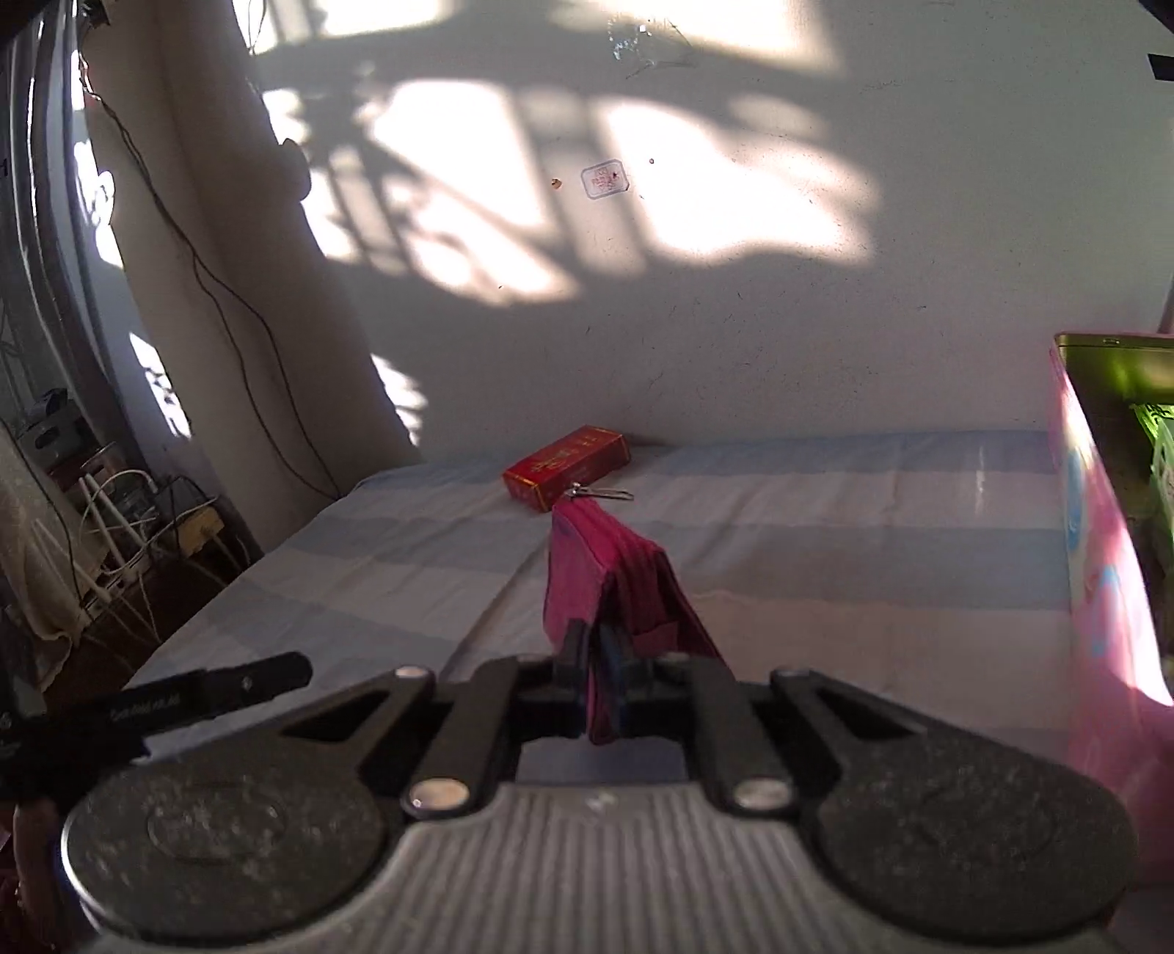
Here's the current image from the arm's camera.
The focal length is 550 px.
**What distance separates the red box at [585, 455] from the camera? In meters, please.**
0.41

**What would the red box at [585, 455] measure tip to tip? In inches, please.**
4

